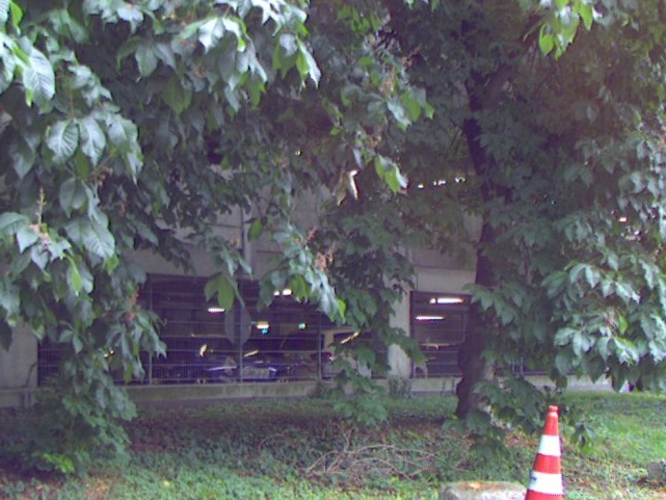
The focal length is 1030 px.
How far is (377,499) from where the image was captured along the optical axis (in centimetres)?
823

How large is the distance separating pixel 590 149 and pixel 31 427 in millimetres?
4957

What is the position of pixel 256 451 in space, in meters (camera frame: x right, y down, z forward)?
(-0.77, 1.92, 10.18)

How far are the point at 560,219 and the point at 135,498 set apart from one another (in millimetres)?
4308

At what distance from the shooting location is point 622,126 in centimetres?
937

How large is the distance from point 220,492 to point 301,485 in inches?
40.8

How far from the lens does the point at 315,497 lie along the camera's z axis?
7.84 metres

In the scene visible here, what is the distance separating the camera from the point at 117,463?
8.45 metres

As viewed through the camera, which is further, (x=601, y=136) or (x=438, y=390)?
(x=438, y=390)

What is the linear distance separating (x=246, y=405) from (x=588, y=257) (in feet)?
19.6

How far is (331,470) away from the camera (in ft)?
29.8

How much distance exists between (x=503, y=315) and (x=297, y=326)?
736 cm

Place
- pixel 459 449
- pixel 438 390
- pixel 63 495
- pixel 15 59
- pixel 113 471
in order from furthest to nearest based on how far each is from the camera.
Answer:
pixel 438 390 → pixel 459 449 → pixel 113 471 → pixel 63 495 → pixel 15 59

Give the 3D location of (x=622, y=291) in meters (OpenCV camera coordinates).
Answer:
(2.32, 0.35, 9.04)

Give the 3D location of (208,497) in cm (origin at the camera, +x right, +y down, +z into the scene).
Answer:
(-92, 176, 749)

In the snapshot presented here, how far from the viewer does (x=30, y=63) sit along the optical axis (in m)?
3.28

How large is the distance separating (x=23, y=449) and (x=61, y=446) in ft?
0.97

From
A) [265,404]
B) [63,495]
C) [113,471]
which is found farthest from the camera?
[265,404]

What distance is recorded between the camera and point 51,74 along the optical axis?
343 cm

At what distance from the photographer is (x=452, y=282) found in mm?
19943

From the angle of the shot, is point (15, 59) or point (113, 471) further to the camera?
point (113, 471)

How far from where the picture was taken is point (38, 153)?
12.0 ft

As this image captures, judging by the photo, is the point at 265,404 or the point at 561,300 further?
the point at 265,404
